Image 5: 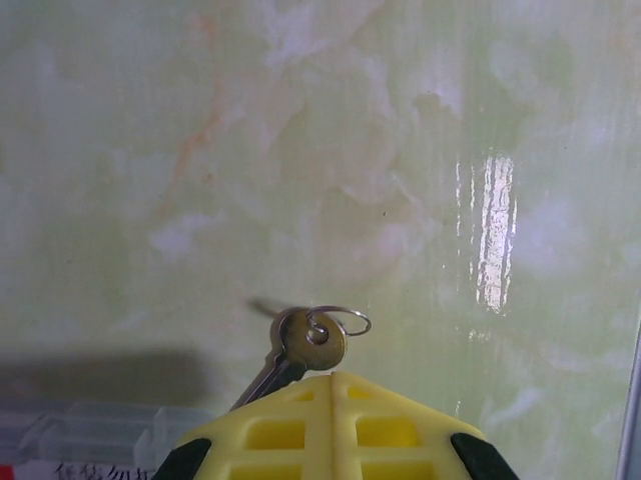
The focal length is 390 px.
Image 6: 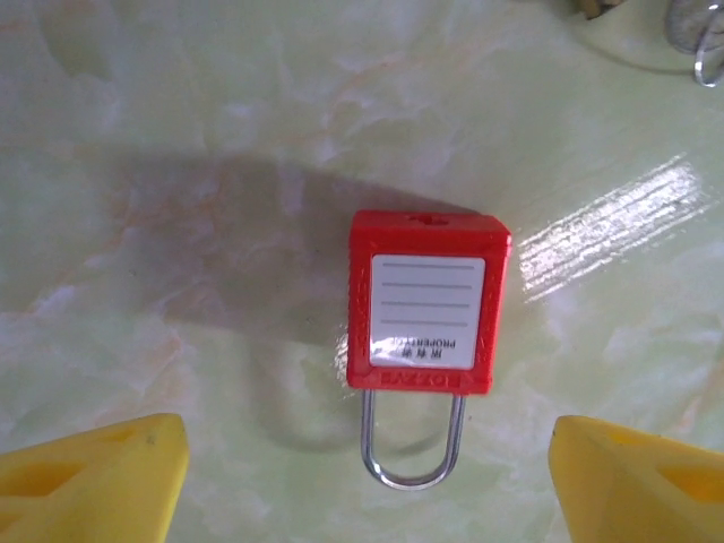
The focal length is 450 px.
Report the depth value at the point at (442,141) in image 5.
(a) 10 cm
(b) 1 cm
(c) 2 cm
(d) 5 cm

(a)

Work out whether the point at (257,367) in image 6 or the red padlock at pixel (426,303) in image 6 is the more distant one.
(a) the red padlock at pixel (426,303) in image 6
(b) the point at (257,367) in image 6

(b)

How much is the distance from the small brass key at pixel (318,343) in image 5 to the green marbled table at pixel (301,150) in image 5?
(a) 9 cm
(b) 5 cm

(b)

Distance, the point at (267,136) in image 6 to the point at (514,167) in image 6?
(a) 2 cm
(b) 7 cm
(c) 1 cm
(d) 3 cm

(b)

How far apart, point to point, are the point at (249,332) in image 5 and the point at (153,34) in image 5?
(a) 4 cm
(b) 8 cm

(b)

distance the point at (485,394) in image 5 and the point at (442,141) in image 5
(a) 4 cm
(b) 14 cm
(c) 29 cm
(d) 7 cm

(d)

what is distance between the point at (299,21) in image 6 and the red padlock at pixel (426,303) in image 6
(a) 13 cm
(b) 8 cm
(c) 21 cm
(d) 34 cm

(b)

